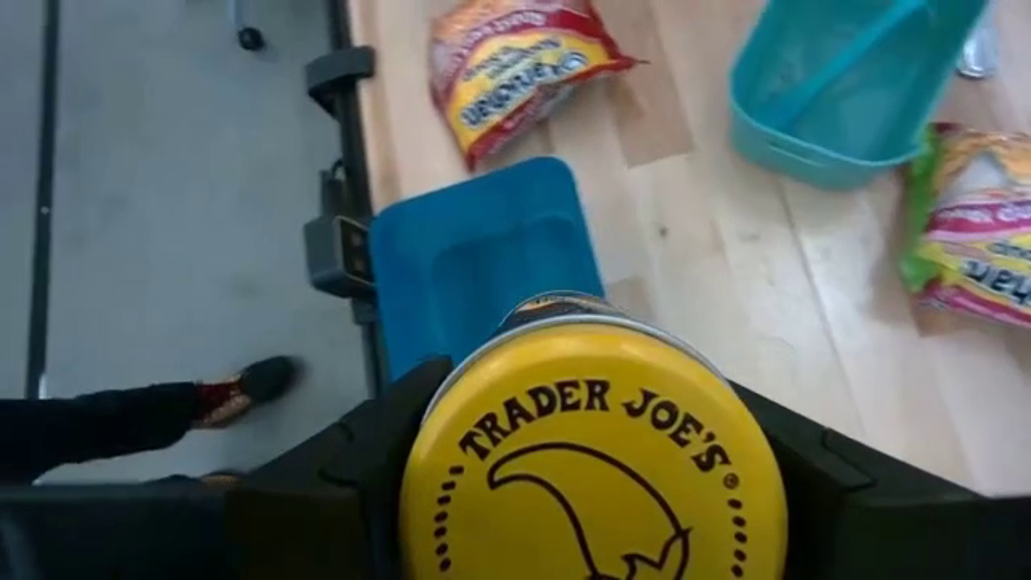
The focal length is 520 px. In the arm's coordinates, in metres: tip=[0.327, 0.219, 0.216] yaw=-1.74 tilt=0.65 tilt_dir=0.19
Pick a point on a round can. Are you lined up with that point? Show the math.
Round can: pixel (595, 464)
Where the gripper would land if lowered straight down: (566, 381)
Error right in the image ≈ 0.010 m
Error up in the image ≈ -0.013 m
Image right, in the arm's axes = (cos(yaw), sin(yaw)) = (cos(-1.74), sin(-1.74)) = (-0.168, -0.986)
Image up, in the arm's axes = (-sin(yaw), cos(yaw)) = (0.986, -0.168)
Move = error right × image right + error up × image up = 0.010 × (-0.168, -0.986) + (-0.013) × (0.986, -0.168) = (-0.014, -0.008) m
Goal = tip + move = (0.327, 0.219) + (-0.014, -0.008) = (0.313, 0.211) m
Distance to move = √((-0.014)² + (-0.008)²) = 0.016 m
Lined up (within 0.02 m)? 0.016 < 0.02, so yes
